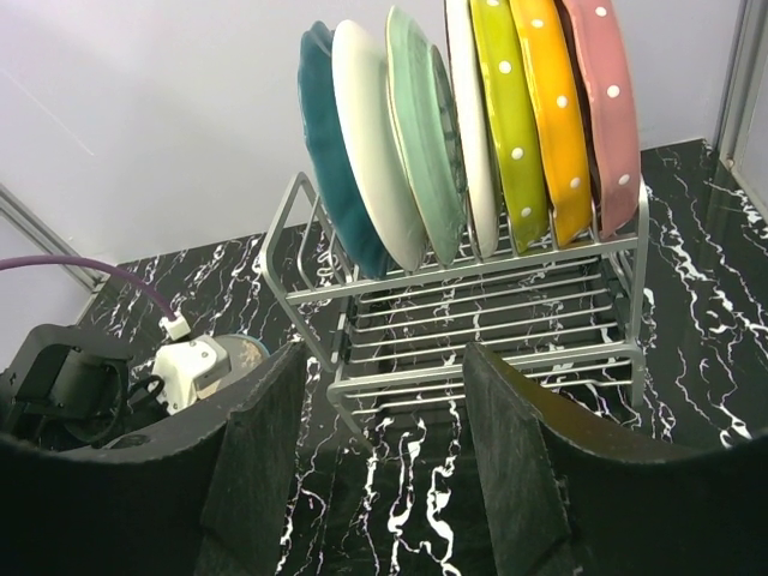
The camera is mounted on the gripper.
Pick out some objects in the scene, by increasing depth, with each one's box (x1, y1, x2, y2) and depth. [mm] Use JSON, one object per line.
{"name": "pink plate", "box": [560, 0, 641, 239], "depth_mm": 257}
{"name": "yellow plate", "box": [510, 0, 592, 245], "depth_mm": 264}
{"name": "yellow plate", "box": [470, 0, 548, 252], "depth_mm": 272}
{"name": "white plate", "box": [445, 0, 500, 257], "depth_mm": 289}
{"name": "mint green plate", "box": [386, 7, 467, 264], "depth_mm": 291}
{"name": "white plate", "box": [332, 20, 426, 271], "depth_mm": 309}
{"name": "teal plate", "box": [298, 22, 391, 280], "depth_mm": 319}
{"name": "metal dish rack", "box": [259, 173, 649, 444], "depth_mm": 550}

